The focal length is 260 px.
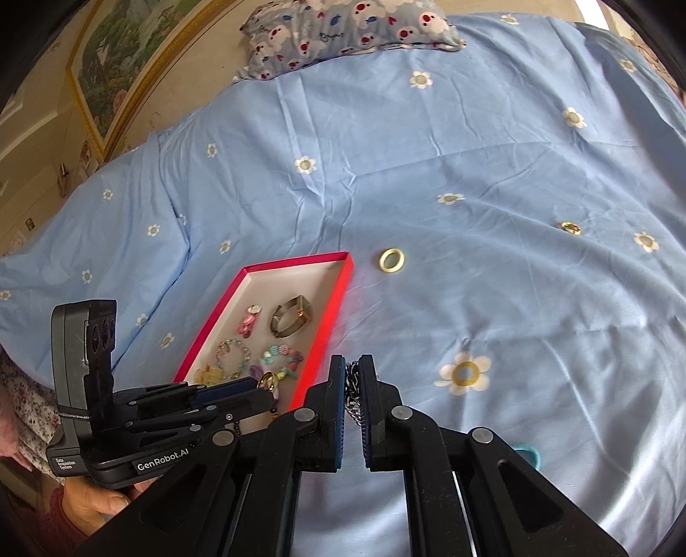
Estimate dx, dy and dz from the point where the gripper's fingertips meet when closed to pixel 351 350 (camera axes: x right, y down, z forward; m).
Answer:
(0.002, 0.023, 0.146)

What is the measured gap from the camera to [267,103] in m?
0.50

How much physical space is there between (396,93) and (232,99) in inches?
17.05

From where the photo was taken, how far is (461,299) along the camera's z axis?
262mm

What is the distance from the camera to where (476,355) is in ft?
0.70

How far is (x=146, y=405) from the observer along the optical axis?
0.14 meters

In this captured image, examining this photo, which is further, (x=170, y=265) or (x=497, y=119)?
(x=170, y=265)

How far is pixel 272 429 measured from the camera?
0.07m

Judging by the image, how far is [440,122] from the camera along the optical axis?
0.42 meters

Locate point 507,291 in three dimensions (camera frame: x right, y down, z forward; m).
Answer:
(0.165, -0.002, 0.239)

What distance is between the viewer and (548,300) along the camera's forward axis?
8.14 inches

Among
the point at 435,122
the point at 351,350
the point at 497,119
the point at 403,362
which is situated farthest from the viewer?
the point at 435,122

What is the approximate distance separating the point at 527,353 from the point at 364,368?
0.558ft

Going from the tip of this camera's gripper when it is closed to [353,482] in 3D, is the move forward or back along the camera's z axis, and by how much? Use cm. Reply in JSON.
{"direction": "forward", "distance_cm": 3.5}

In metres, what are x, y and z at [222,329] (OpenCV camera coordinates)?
(-0.202, 0.057, 0.389)

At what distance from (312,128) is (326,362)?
51.2cm

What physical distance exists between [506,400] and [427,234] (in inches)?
9.53

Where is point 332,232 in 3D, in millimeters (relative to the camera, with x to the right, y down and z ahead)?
(-29, -115, 483)

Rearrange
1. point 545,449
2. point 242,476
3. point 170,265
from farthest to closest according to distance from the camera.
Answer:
1. point 170,265
2. point 545,449
3. point 242,476

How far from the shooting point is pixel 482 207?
0.34m

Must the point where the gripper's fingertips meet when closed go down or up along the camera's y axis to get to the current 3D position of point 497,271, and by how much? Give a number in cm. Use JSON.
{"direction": "up", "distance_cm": 6.2}

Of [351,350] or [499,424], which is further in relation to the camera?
[351,350]

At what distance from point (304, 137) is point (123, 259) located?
69.5 cm

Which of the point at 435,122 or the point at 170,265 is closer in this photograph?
the point at 435,122

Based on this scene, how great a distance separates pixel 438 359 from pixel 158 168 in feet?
3.51

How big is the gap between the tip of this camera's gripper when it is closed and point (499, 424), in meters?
0.13

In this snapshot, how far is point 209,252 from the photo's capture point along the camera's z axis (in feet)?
2.32
